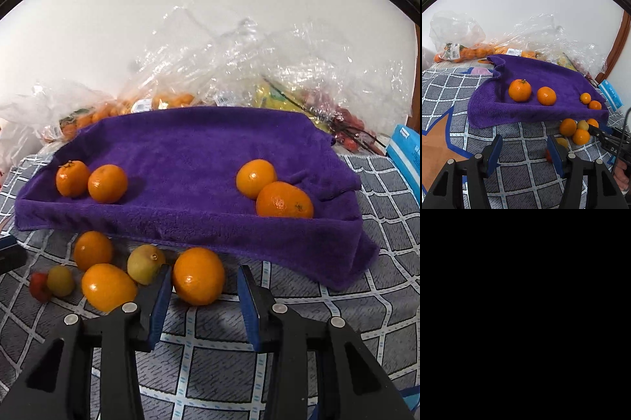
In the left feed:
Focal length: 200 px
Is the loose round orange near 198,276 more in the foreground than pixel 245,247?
yes
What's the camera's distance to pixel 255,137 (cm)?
roughly 24.7 cm
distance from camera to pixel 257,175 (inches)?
roughly 6.0 in
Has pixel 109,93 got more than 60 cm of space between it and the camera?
no
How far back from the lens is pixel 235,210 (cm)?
roughly 16.0 cm
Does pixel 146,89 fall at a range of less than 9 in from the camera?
no
